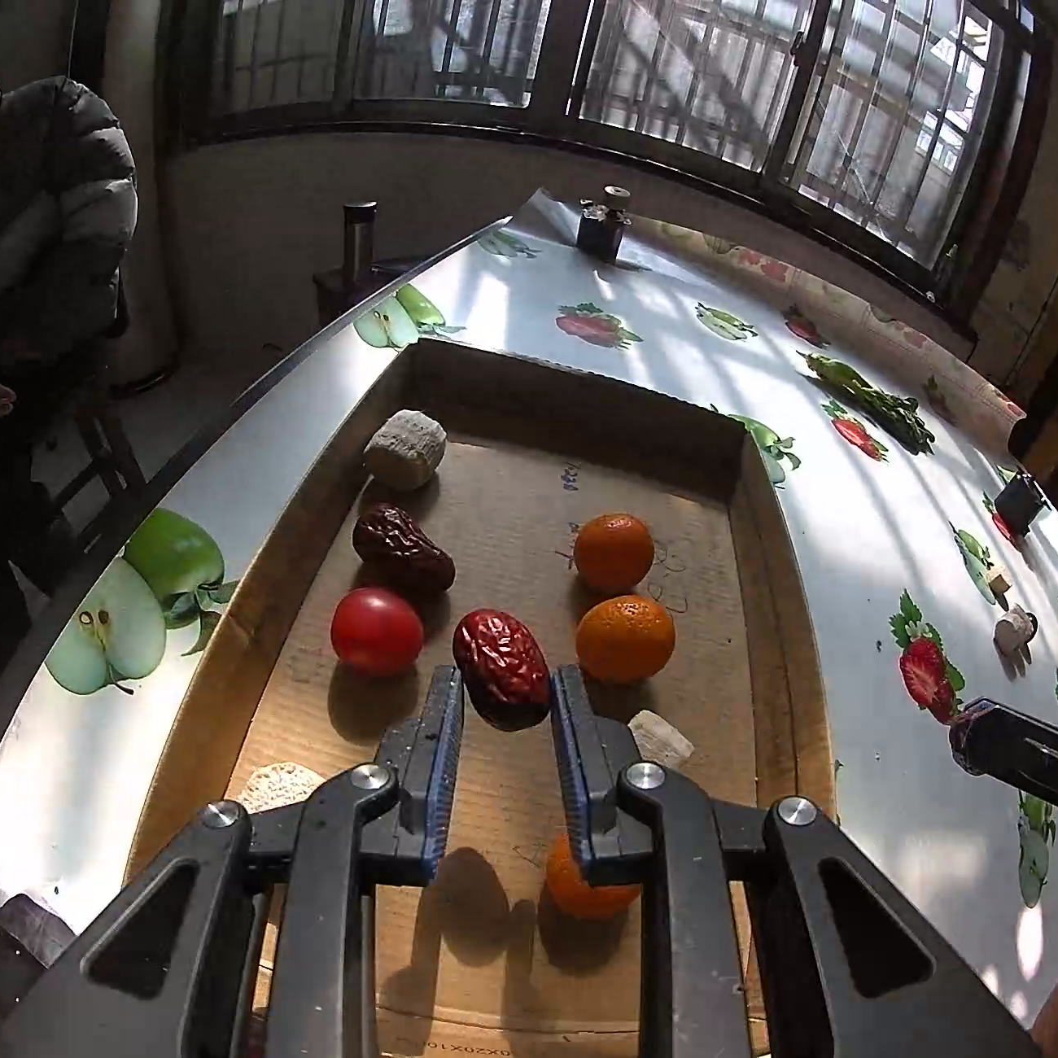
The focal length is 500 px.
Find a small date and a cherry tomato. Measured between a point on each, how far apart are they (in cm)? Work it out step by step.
Small date: at (498, 655), depth ≈ 11.7 cm
Cherry tomato: at (376, 630), depth ≈ 15.8 cm
Offset across the image ≈ 4.0 cm
Depth offset = 15.8 − 11.7 = 4.1 cm
Total distance = √(offset across the image² + depth offset²) = √(4.0² + 4.1²) = 5.7 cm
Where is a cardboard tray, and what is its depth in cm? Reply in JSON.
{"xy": [479, 964], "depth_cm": 11.4}
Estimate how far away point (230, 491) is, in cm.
19.7
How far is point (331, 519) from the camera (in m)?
0.20
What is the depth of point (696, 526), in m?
0.25
